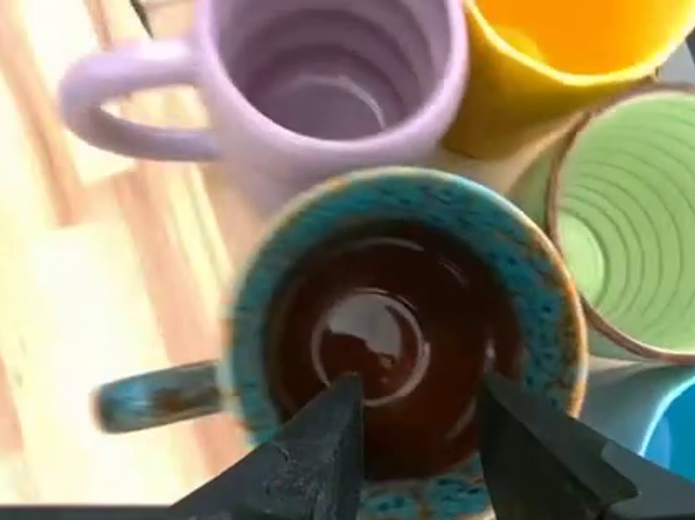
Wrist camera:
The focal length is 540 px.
Q1. In gripper coordinates, how is the green mug at pixel (x=677, y=203) offset from the fingertips?
A1. 3.9 in to the right, then 0.8 in up, then 3.9 in forward.

Q2. how much up/down does the arm need to go, in the end effector's frame, to face the teal mug at pixel (x=423, y=505) straight on
A2. 1.9 in down.

Q3. What's the along-axis gap between the gripper tips and the teal mug at pixel (x=423, y=505)?
A3. Around 0.9 in.

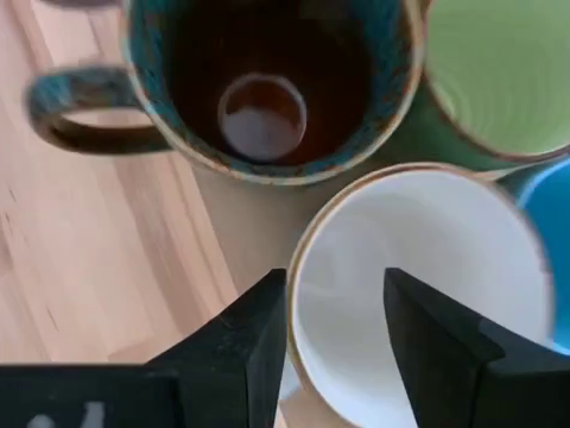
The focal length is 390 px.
Q4. In gripper coordinates, how is the teal mug at pixel (x=99, y=87) offset from the fingertips?
A4. 3.2 in to the left, then 2.0 in up, then 1.7 in forward.

Q5. how much up/down does the arm need to go, in the end effector's frame, to face the green mug at pixel (x=515, y=89) straight on
A5. 1.9 in up.

Q6. What's the along-axis gap between the gripper tips and the green mug at pixel (x=515, y=89)?
A6. Around 3.6 in.

